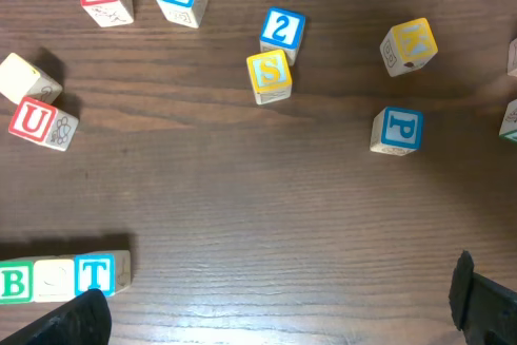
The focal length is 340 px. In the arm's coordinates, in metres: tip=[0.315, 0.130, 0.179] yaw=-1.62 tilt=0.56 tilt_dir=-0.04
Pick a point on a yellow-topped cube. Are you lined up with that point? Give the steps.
Yellow-topped cube: pixel (267, 63)
Going straight down, the gripper lands at: (276, 261)
Offset right in the picture ≈ -0.007 m
Offset up in the picture ≈ 0.152 m
Picture right, in the arm's axes = (cos(yaw), sin(yaw)) = (cos(-1.62), sin(-1.62)) = (-0.049, -0.999)
Picture up, in the arm's axes = (-sin(yaw), cos(yaw)) = (0.999, -0.049)
Move = offset right · picture right + offset up · picture up = -0.007 · (-0.049, -0.999) + 0.152 · (0.999, -0.049) = (0.152, 0.000) m
Goal = tip + move = (0.315, 0.130) + (0.152, 0.000) = (0.467, 0.130) m
Length of the move = √(0.152² + 0.000²) = 0.152 m
Lined up (within 0.02 m)? 0.152 ≥ 0.02, so no
